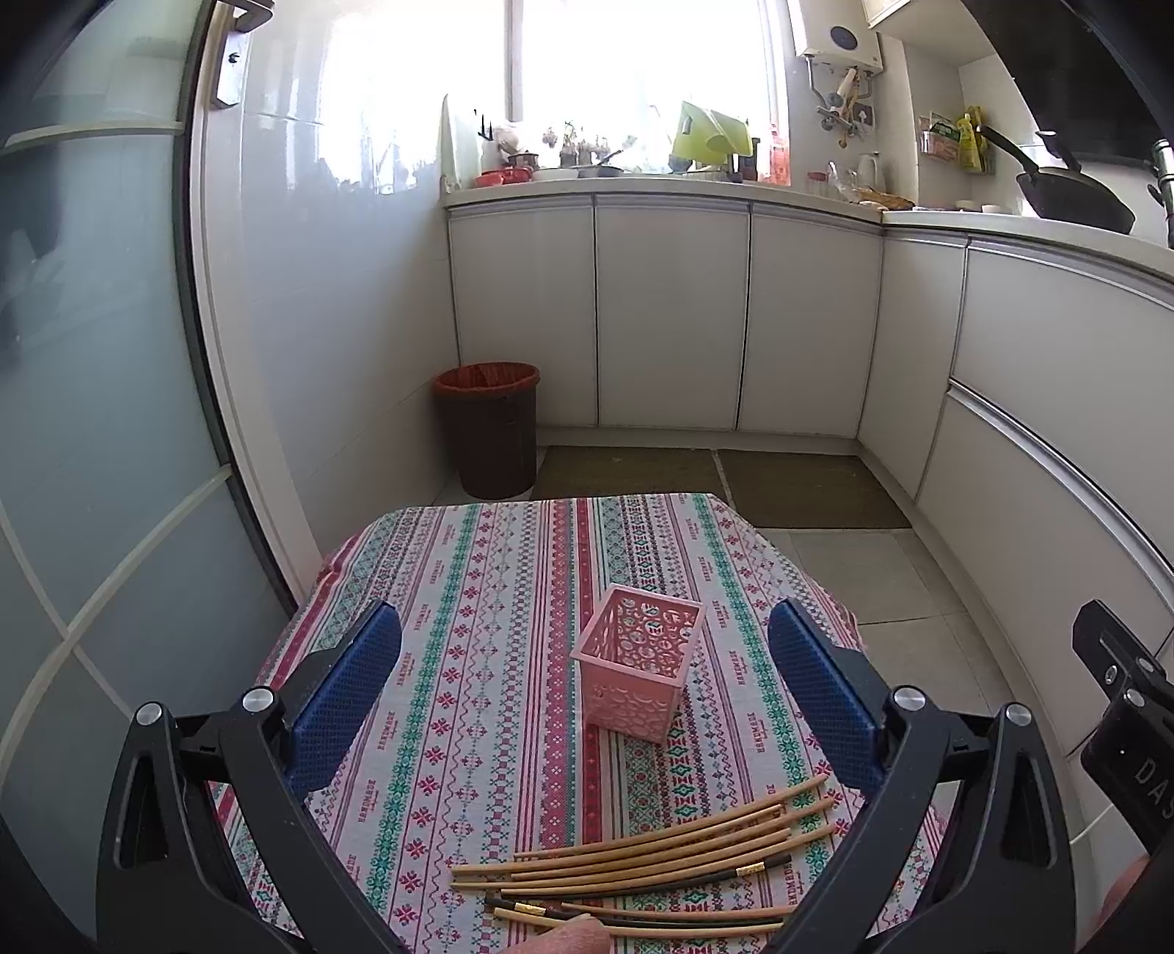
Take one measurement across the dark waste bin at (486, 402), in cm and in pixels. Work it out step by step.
Actual span ≈ 22.5 cm
Edge pixels: (443, 430), (535, 430)
Span in the image = 535 − 443 = 92 px
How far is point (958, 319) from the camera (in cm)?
65.7
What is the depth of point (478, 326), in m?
1.169
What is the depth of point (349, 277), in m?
0.673
